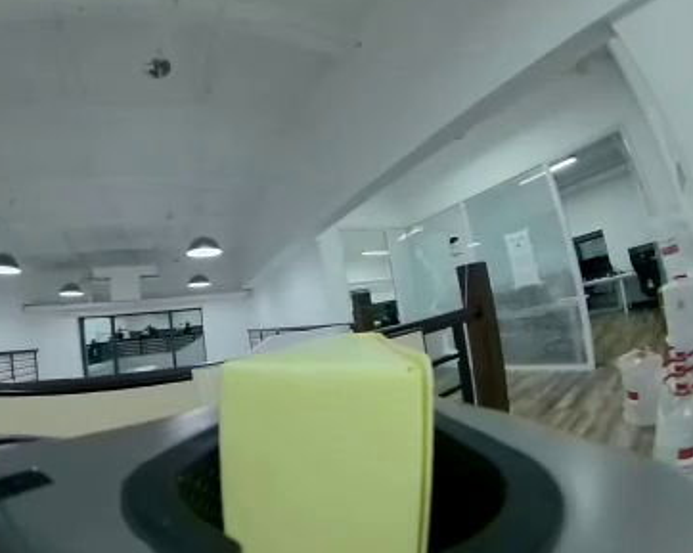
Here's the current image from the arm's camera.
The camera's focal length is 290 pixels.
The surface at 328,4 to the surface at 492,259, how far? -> Straight line: 3.35 meters.
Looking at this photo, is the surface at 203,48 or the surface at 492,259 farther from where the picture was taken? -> The surface at 492,259 is further away.
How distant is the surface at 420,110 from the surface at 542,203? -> Straight line: 2.11 meters.
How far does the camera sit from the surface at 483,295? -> Close to 1.68 meters.
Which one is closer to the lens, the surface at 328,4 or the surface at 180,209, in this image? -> The nearer one is the surface at 328,4.
